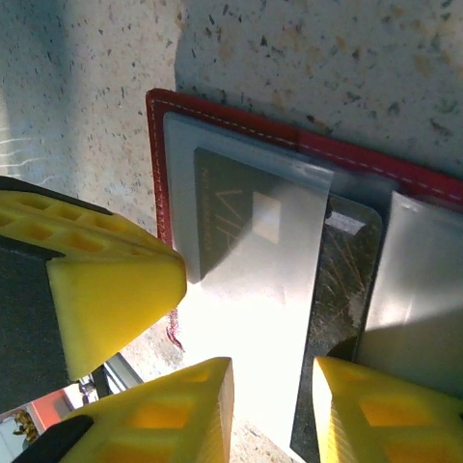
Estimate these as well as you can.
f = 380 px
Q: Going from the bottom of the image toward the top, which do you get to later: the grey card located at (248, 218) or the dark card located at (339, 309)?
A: the grey card
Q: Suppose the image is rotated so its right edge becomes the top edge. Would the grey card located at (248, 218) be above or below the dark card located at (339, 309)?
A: below
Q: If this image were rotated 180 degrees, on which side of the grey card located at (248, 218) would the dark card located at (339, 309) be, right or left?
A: left
